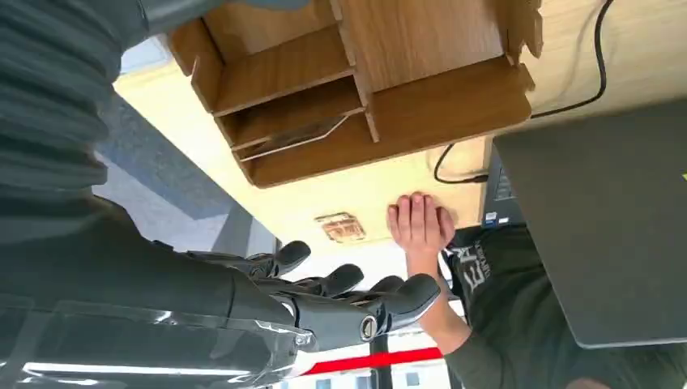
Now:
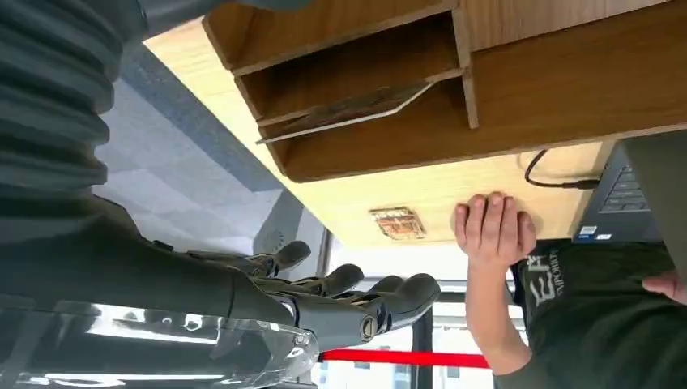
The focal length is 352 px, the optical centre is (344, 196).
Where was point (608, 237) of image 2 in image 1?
[507, 220]
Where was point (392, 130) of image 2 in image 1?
[326, 148]
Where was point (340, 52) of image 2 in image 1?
[285, 97]
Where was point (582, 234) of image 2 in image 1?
[487, 220]
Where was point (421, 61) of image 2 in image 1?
[339, 102]
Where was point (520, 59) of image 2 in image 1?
[402, 97]
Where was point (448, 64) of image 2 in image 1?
[355, 105]
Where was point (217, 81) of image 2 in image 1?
[178, 117]
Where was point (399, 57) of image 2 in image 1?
[326, 100]
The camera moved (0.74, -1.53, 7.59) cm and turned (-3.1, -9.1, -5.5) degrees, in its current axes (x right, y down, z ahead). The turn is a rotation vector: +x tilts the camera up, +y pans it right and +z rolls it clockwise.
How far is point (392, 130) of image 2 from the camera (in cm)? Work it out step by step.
Match in image 1: (326, 148)
Lens distortion: small
Without the rotation = (326, 148) rotated by (3.1, 9.1, 5.5) degrees = (388, 129)
Shift in x = 388 - 392 = -4 px, too small to triangulate
Depth by eye ≈ 16.5 cm
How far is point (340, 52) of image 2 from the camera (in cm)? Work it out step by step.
Match in image 1: (285, 97)
Lens distortion: small
Without the rotation = (285, 97) rotated by (3.1, 9.1, 5.5) degrees = (352, 75)
Shift in y = 75 - 52 = 23 px
Pixels from centre = 75 - 196 = -121 px
Depth = (focal length × move down - pixels from centre × move ahead) / shift = (352 × (-1.53) - (-121) × 7.59) / 23 = (-538.56 - (-918.39)) / 23 = 379.83 / 23 = 16.5 cm
